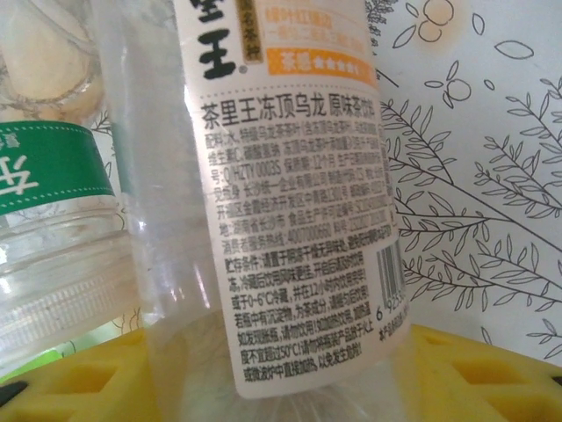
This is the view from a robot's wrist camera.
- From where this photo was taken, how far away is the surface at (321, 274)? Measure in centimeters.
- Looks like 6.2 cm.
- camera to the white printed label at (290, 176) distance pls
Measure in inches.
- Roughly 2.4 in.
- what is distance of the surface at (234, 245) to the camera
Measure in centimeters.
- Approximately 6.1 cm.
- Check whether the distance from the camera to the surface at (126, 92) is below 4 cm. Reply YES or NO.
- NO
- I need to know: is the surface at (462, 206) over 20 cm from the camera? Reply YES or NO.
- NO
